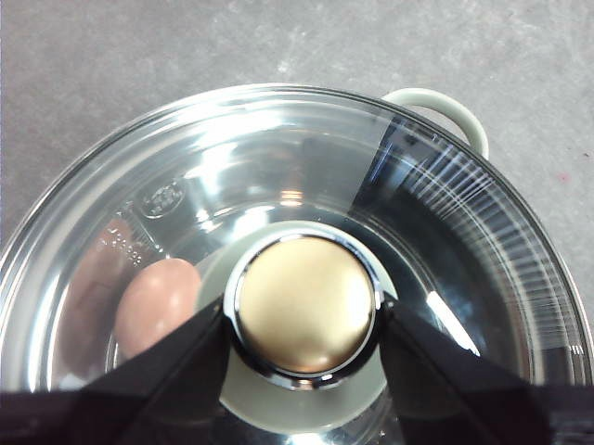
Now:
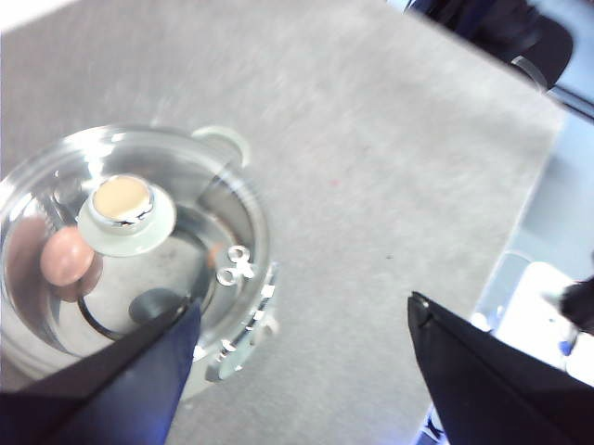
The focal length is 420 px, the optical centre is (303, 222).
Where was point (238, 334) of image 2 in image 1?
out of view
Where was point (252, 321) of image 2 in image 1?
out of view
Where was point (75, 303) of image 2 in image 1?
hidden
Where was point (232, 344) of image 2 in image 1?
out of view
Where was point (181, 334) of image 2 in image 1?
on the gripper
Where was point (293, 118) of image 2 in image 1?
[491, 64]
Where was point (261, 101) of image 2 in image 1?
[440, 35]
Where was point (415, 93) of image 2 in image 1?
out of view
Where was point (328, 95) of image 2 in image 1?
[542, 30]
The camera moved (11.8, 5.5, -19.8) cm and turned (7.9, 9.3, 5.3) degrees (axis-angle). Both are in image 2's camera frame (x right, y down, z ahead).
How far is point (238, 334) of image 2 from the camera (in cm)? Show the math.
In image 1: out of view, so can't triangulate
Depth by eye ≈ 35.2 cm
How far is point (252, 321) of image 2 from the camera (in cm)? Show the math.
In image 1: out of view, so can't triangulate
Depth by eye ≈ 36.3 cm
